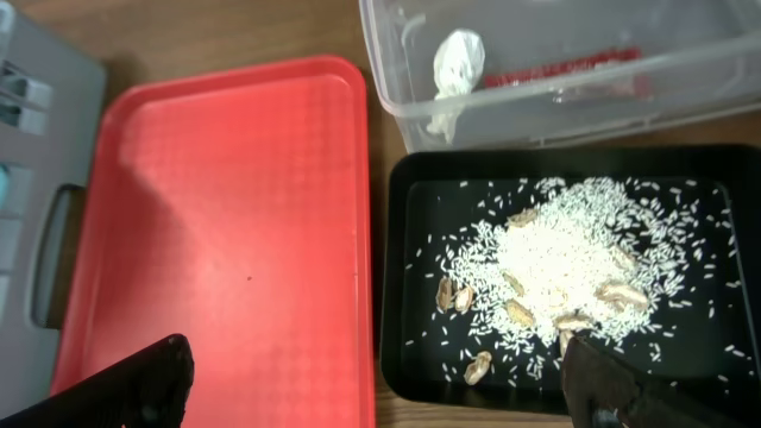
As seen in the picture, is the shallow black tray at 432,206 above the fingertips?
Yes.
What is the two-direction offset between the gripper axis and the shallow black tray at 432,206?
You'd move 4.7 cm right and 6.3 cm down.
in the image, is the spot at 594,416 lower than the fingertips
Yes.
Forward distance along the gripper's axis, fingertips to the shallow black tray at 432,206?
23.8 cm from the fingertips.
